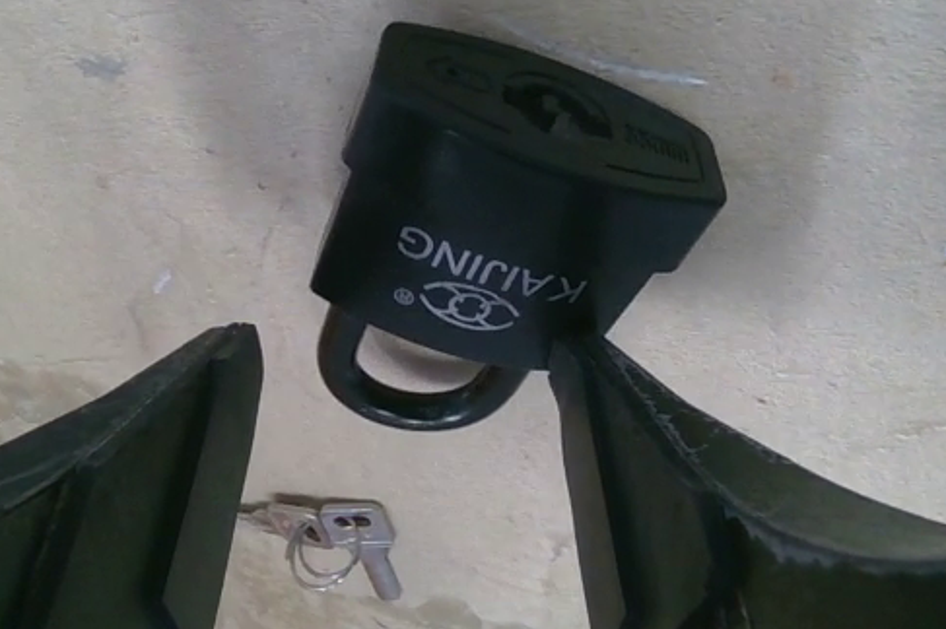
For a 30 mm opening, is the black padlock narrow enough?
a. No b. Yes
a
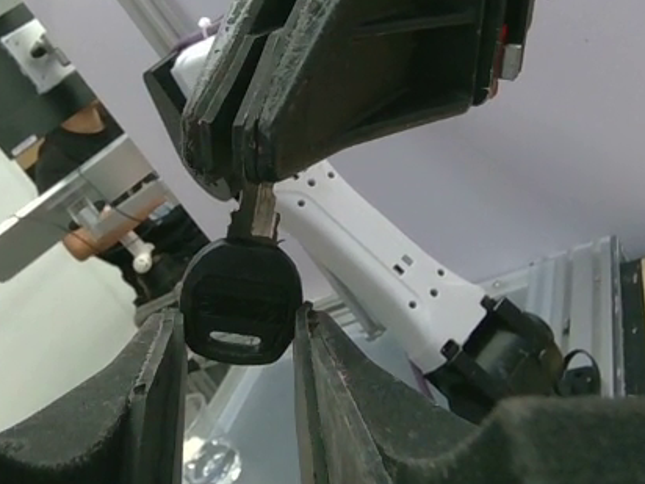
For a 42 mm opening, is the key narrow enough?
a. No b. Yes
b
